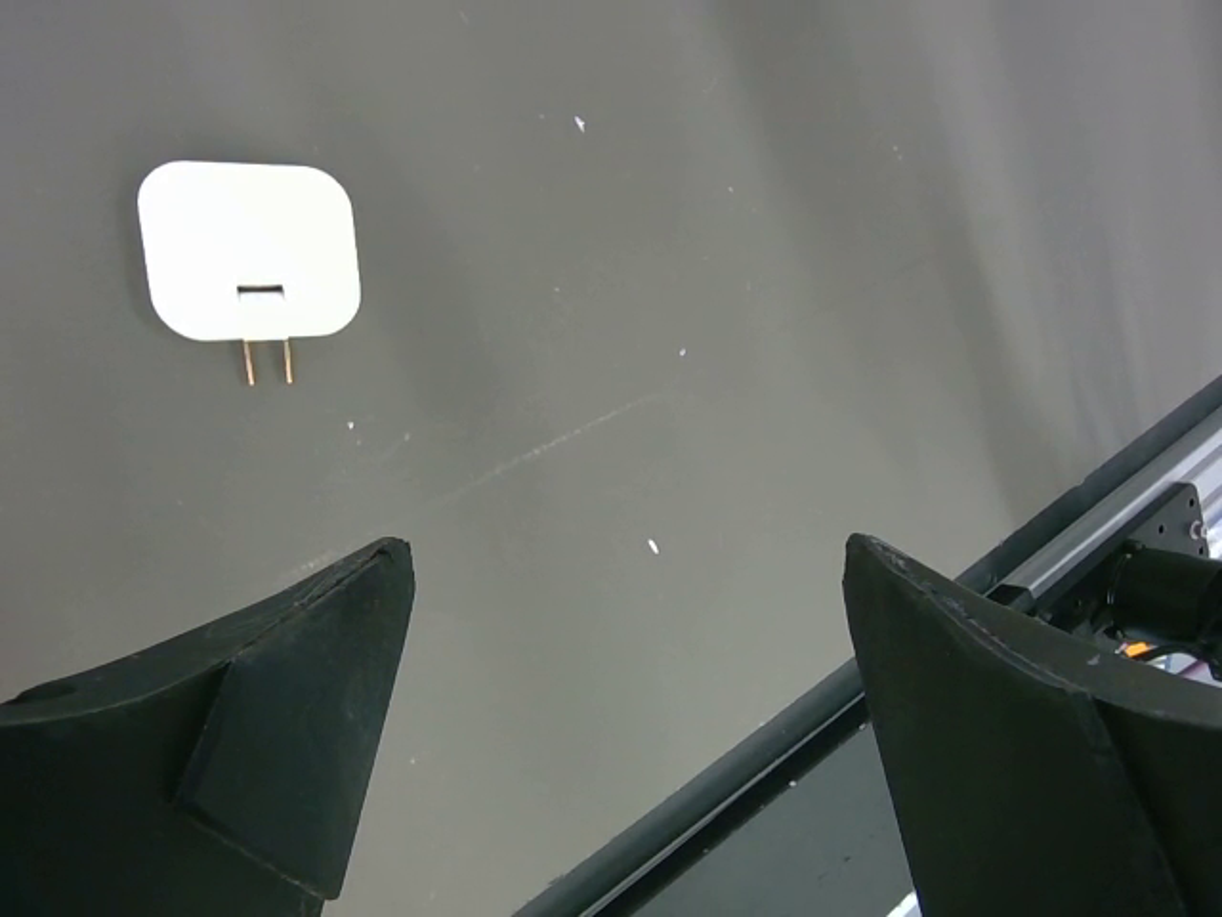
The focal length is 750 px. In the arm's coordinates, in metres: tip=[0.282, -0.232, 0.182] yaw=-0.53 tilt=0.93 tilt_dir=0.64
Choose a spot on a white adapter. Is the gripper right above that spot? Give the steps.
White adapter: at (249, 249)
Spot straight below the gripper: (439, 494)
Offset right in the picture: about -0.067 m
Offset up in the picture: about 0.086 m
Picture right, in the arm's axes = (cos(yaw), sin(yaw)) = (cos(-0.53), sin(-0.53)) = (0.863, -0.506)
Picture up, in the arm's axes = (-sin(yaw), cos(yaw)) = (0.506, 0.863)
Move = offset right * picture right + offset up * picture up = -0.067 * (0.863, -0.506) + 0.086 * (0.506, 0.863) = (-0.014, 0.108) m
New position = tip + move = (0.282, -0.232) + (-0.014, 0.108) = (0.268, -0.124) m
Length of the move = sqrt((-0.014)^2 + 0.108^2) = 0.109 m
Lined up (within 0.02 m)? 0.109 >= 0.02, so no
